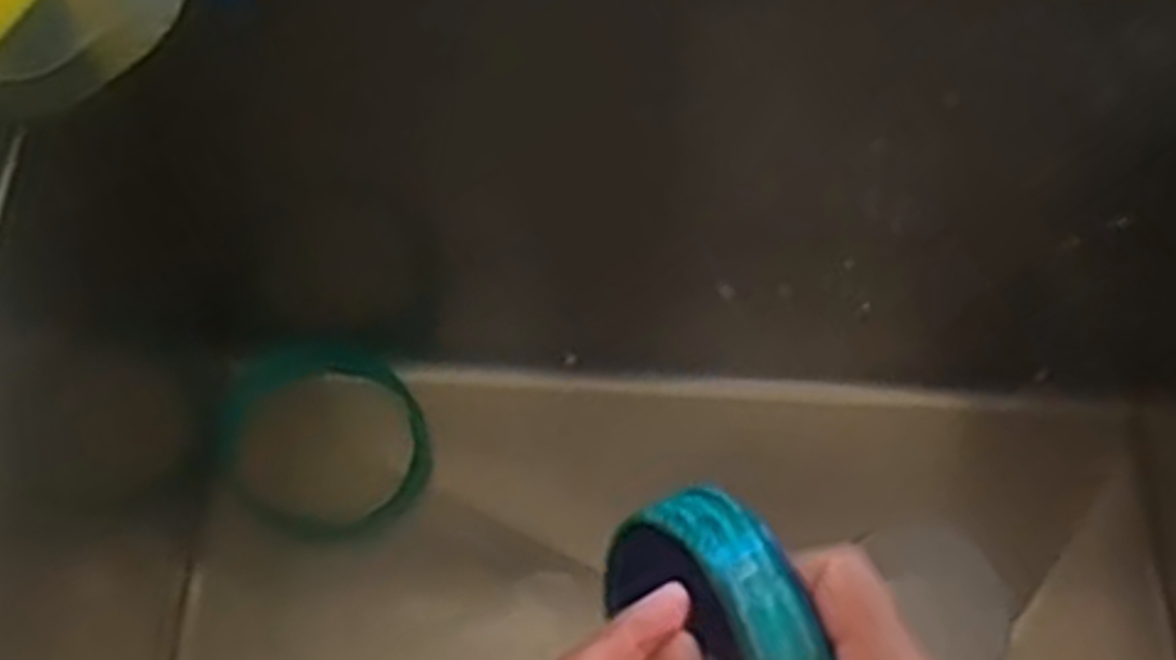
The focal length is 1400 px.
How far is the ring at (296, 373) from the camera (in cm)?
90.1
